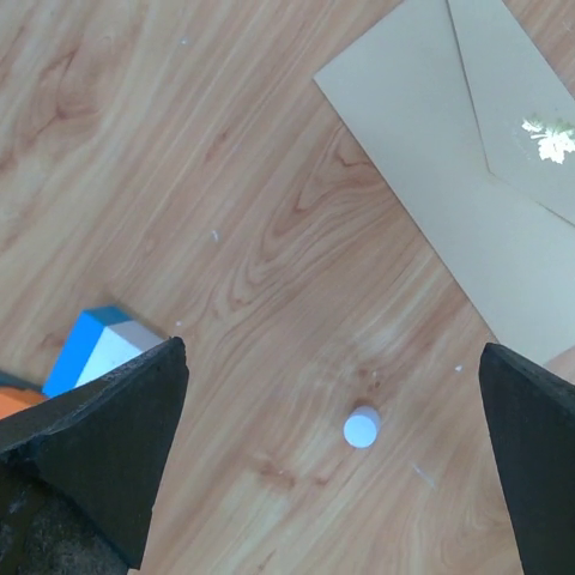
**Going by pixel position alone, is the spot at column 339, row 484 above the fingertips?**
No

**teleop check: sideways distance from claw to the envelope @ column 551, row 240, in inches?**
Right 4.8 inches

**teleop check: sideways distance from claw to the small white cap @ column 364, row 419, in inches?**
Right 0.7 inches

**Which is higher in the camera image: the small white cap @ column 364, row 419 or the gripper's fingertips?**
The gripper's fingertips

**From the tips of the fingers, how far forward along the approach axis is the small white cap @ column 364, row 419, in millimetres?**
About 53 millimetres

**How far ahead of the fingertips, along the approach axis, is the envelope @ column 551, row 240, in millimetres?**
About 128 millimetres

